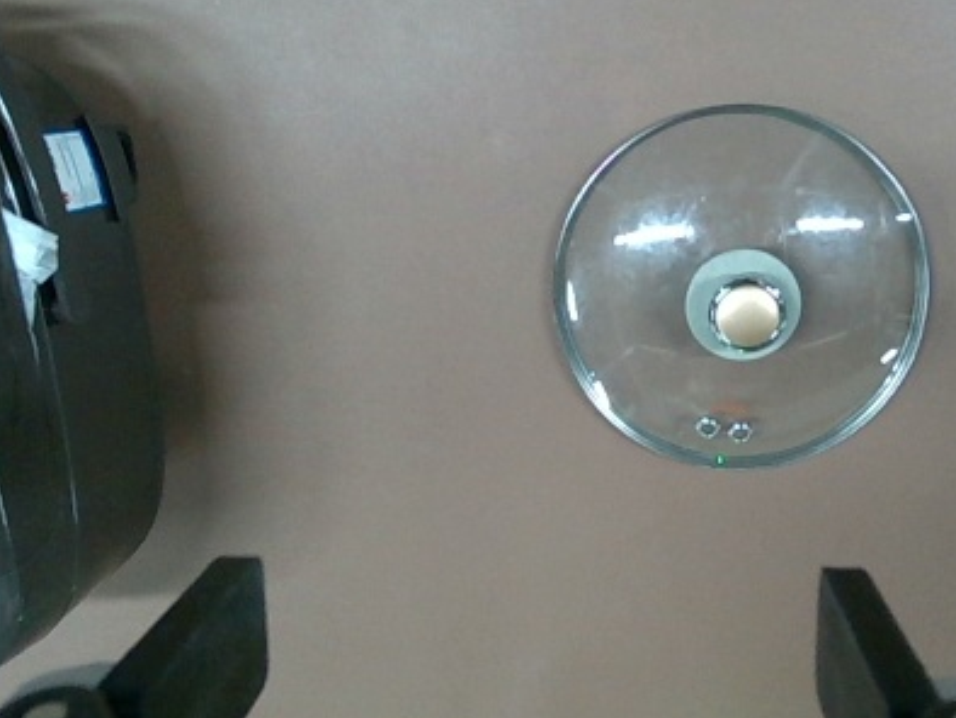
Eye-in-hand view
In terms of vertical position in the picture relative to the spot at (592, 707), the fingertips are further up.
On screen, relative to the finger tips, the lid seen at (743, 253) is higher.
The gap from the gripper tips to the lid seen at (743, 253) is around 17 inches.
